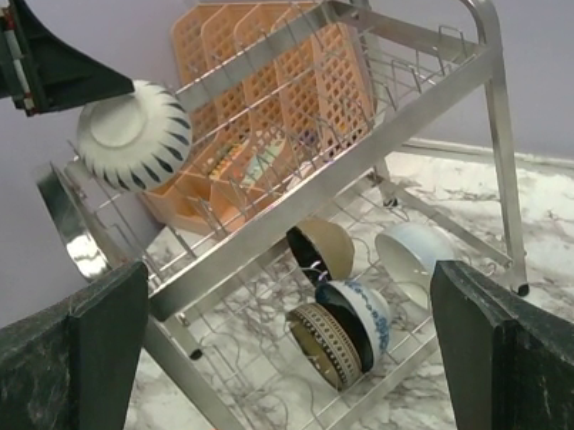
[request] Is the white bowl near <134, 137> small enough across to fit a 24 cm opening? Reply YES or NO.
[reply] YES
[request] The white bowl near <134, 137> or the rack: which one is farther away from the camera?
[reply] The rack
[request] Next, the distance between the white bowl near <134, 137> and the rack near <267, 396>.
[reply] 40.8 cm
